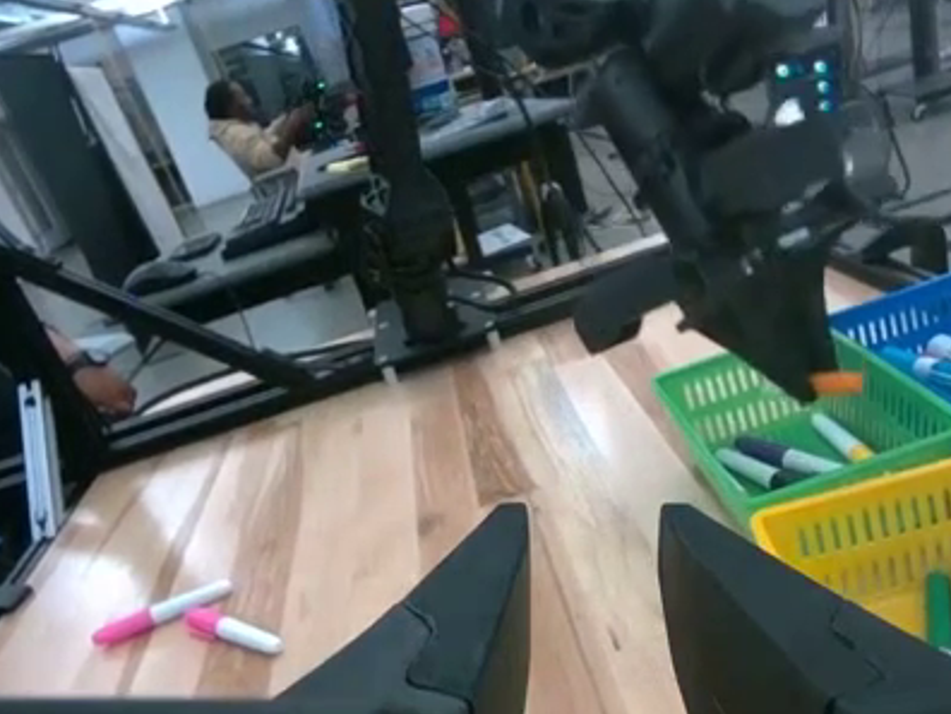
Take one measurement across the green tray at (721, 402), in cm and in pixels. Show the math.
Physical span ≈ 11.3 cm
Edges: (692, 452), (914, 380)
Apparent span = √((914 - 692)² + (452 - 380)²) = 233 px
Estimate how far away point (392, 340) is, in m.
0.782
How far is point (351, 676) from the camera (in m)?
0.061
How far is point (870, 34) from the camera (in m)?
4.009
